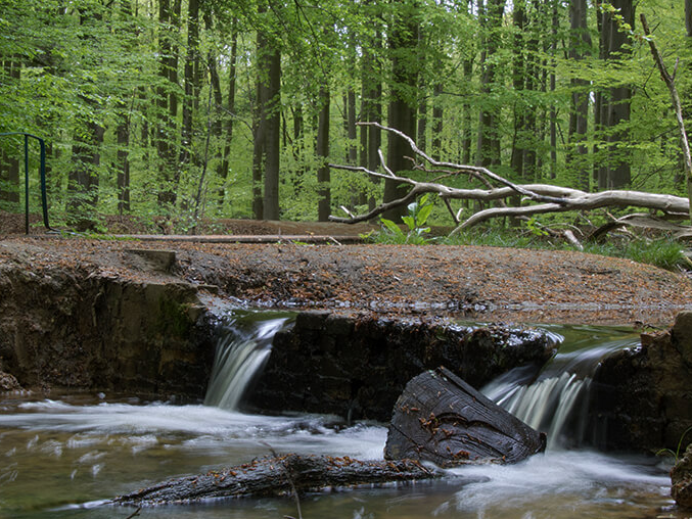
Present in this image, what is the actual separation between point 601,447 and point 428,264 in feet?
15.0

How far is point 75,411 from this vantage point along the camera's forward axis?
20.6ft

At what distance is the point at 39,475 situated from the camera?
4207 millimetres

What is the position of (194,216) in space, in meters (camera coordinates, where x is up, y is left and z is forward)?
(0.94, 3.29, 16.50)

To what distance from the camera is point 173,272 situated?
829 centimetres

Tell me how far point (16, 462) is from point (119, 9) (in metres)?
14.4

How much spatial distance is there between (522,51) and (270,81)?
626cm

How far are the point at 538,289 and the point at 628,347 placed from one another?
373 centimetres

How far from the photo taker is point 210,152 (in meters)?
21.0

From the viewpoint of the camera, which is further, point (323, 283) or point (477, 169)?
point (477, 169)

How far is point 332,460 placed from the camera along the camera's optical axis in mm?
4029

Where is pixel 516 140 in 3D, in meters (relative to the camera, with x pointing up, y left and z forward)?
(3.19, -4.58, 19.56)

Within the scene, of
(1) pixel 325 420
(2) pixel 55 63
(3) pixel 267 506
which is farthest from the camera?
(2) pixel 55 63

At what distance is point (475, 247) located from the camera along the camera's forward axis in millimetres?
10437

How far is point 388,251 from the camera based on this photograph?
32.0 ft

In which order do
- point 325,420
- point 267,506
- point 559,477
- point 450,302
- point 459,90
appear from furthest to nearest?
point 459,90, point 450,302, point 325,420, point 559,477, point 267,506

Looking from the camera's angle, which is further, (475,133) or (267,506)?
(475,133)

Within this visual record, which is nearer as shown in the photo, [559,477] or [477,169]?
[559,477]

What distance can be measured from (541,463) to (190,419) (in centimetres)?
291

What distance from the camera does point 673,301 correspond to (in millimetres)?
8177

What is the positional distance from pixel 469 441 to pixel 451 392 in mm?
352

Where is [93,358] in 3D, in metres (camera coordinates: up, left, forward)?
(-0.99, 2.51, 7.55)

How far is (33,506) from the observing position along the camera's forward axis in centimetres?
361
